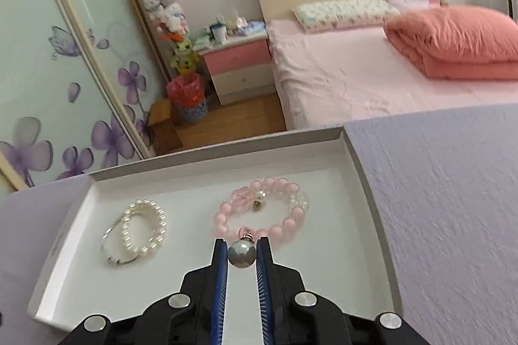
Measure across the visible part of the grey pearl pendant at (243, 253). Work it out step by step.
Real size ≈ 1.3 cm
Edge pixels: (235, 241), (251, 265)
Size in the image = √((251 - 235)² + (265 - 241)²) = 29 px
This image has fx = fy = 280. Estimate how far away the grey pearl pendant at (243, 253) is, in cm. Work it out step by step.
Depth = focal length × real size / size in the image = 280 × 1.3 / 29 = 12.6 cm
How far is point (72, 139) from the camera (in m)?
1.062
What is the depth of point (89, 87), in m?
1.198
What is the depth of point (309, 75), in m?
1.081
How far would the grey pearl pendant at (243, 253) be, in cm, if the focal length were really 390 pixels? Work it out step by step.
Depth = focal length × real size / size in the image = 390 × 1.3 / 29 = 17.5 cm
